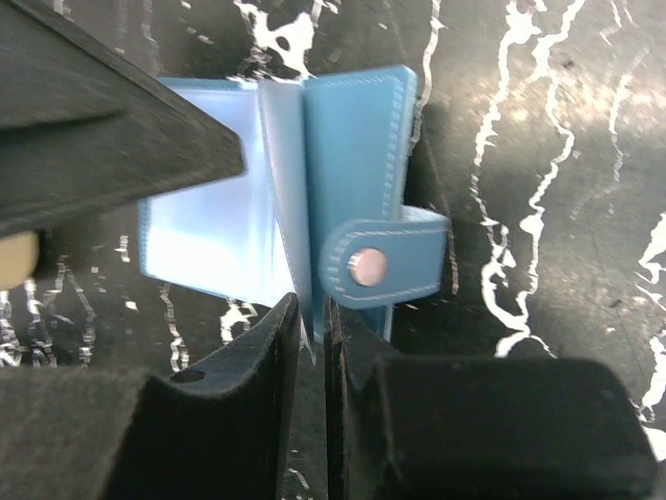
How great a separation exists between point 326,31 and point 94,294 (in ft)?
0.681

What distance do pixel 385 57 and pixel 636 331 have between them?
0.450 ft

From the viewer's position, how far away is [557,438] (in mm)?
30

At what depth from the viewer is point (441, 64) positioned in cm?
15.2

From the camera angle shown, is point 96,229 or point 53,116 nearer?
point 53,116

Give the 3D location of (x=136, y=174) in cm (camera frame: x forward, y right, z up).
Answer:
(11.0, -5.3, 2.1)

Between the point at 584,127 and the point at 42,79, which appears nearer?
the point at 42,79

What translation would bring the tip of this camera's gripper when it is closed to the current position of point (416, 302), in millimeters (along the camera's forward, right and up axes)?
(25, 43, -4)

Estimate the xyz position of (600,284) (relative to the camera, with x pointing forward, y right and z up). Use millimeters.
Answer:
(146, 96, -11)

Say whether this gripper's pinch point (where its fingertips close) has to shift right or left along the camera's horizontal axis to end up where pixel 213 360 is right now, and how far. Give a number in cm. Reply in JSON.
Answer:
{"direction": "left", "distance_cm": 1.7}

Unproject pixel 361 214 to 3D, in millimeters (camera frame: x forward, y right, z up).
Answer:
(133, 9, 13)

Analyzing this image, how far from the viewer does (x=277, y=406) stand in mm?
90

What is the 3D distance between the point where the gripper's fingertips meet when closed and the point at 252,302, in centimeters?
5.2

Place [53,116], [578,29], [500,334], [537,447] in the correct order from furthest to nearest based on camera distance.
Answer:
1. [500,334]
2. [578,29]
3. [53,116]
4. [537,447]

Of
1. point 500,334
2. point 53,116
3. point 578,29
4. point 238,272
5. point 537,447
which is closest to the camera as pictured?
point 537,447

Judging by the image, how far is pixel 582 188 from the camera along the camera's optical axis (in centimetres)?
14.2

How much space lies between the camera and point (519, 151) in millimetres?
148

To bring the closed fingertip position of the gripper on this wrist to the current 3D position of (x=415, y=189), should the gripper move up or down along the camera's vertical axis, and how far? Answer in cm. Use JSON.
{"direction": "up", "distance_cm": 4.3}

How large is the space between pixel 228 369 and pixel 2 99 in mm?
81

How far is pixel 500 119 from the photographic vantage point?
148 mm

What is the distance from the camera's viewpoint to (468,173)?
156 mm

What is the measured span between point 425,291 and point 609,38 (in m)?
0.101

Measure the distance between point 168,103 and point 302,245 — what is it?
0.199 ft

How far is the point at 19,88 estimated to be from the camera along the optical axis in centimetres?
9.4

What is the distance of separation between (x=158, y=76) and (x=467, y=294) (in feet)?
0.593

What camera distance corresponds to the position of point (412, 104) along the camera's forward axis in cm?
12.2

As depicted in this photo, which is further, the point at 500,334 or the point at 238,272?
the point at 238,272
